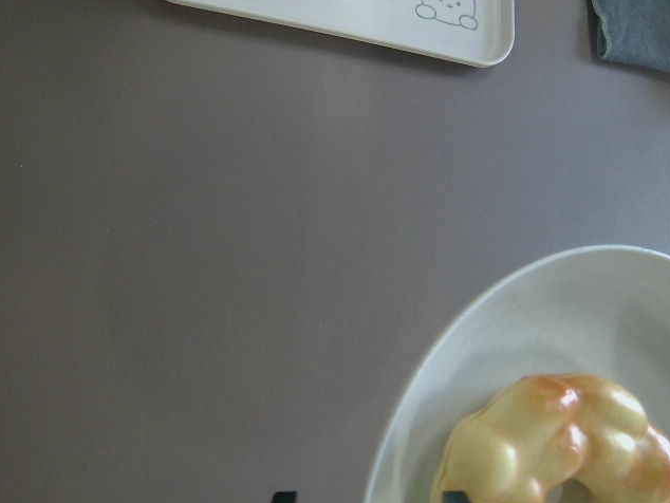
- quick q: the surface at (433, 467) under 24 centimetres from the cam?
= Yes
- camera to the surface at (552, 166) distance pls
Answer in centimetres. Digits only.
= 43.6
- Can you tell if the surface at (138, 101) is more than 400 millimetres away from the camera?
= No
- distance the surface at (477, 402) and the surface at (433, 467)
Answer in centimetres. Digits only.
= 2.6
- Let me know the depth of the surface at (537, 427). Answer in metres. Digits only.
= 0.160
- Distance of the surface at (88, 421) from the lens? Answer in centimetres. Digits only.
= 29.2
